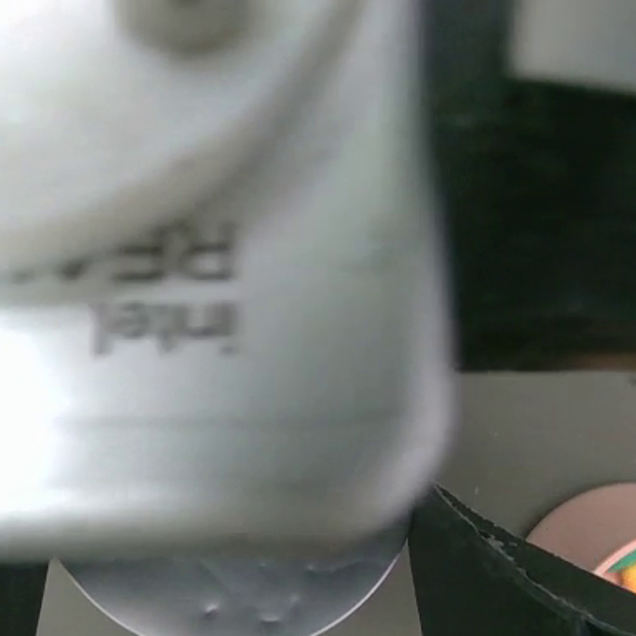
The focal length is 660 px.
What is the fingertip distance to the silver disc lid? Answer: 2.6 centimetres
